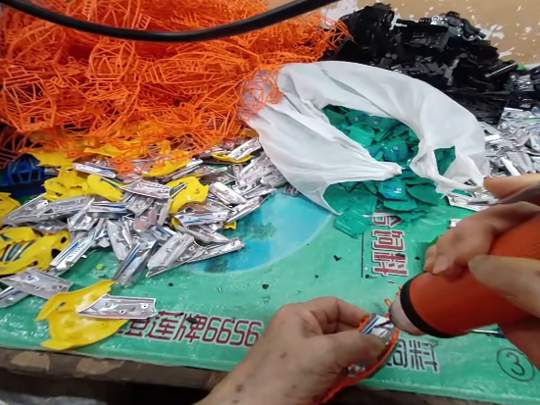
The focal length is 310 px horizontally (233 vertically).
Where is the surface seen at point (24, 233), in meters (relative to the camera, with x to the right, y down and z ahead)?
(-0.255, 0.040, 0.378)

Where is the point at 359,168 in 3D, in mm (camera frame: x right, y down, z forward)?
(111, -55, 369)

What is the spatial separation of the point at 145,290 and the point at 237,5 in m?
0.569

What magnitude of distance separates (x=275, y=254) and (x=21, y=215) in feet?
1.004

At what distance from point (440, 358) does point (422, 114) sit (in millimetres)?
363

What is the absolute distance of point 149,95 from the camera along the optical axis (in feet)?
1.574

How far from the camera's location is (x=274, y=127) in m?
0.441

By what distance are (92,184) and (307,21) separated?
0.566 metres

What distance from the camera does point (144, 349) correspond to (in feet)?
1.023

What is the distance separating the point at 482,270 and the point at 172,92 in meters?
0.500

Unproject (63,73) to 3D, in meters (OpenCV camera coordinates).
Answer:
(-0.283, -0.241, 0.451)

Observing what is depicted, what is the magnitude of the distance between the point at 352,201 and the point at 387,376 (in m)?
0.236

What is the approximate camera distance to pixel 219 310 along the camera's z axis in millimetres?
331

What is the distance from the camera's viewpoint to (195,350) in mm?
306

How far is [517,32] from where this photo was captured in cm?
60.9

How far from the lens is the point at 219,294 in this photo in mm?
342

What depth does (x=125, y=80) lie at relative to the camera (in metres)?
0.443

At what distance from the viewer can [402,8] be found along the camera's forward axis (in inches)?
24.24
